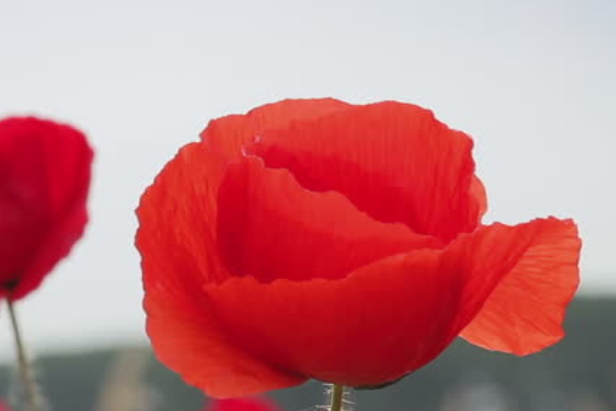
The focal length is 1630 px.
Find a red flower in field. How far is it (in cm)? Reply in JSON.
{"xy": [339, 250], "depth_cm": 24.9}
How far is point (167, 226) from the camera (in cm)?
25.1
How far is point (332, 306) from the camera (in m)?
0.241
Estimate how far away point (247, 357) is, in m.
0.258
